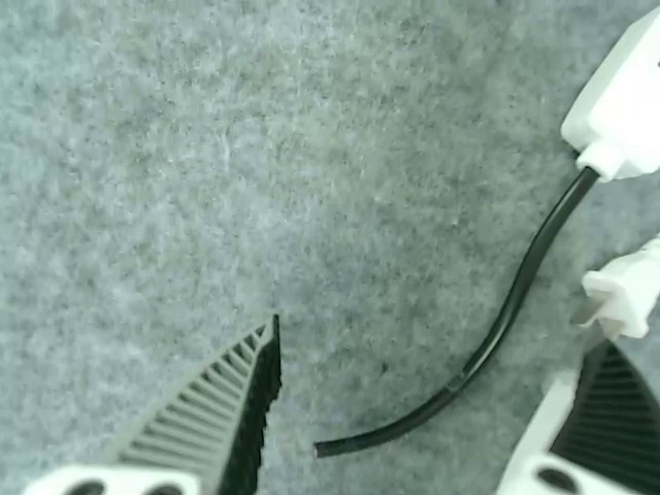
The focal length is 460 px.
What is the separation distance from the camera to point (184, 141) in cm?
14.0

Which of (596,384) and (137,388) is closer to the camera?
(596,384)

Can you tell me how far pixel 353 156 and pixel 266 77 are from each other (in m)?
0.036

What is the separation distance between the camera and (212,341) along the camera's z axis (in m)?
0.140

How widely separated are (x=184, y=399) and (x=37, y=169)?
8.6 centimetres

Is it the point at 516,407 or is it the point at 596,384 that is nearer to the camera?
the point at 596,384

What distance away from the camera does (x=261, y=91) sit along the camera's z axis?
143 millimetres

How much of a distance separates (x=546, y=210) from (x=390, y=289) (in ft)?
0.192

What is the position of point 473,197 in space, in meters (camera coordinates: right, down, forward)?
(0.047, -0.016, 0.151)

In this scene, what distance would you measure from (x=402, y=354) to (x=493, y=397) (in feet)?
0.110

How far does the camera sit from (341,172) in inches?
5.73

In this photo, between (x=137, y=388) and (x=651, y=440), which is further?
(x=137, y=388)

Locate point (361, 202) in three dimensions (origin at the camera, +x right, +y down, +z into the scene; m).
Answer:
(0.010, -0.014, 0.146)

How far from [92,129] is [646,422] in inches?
5.99

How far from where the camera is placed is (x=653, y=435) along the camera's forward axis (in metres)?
0.082

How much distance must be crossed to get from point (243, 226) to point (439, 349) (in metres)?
0.073

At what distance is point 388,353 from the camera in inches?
5.79

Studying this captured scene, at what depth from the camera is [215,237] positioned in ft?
0.461

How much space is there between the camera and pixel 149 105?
138 mm

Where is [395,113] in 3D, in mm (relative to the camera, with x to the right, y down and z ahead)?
(21, -43, 148)

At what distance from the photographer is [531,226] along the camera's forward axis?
0.504 ft
